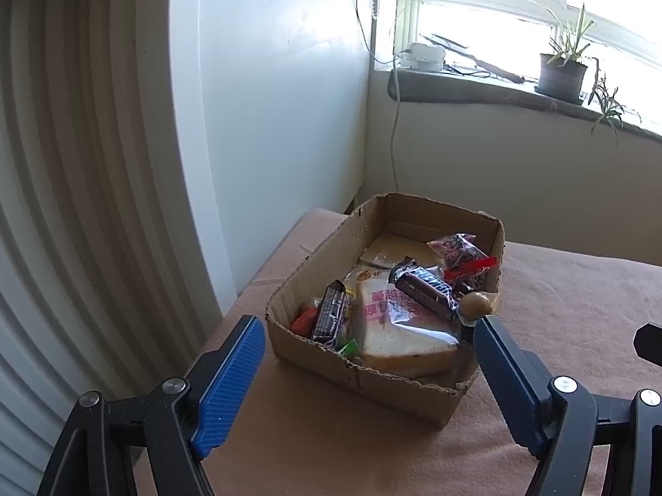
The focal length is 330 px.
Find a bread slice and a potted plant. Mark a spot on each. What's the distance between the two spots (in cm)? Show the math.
Bread slice: pixel (403, 339), depth ~ 25.4 cm
Potted plant: pixel (561, 73), depth ~ 66.1 cm
Offset across the image ~ 68.6 cm
Depth offset = 66.1 - 25.4 = 40.7 cm
Total distance = sqrt(offset across the image**2 + depth offset**2) = sqrt(68.6**2 + 40.7**2) = 79.8 cm
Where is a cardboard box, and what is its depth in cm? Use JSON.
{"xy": [397, 213], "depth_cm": 44.3}
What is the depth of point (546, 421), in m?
0.06
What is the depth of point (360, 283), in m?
0.31
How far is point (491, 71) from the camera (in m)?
1.03
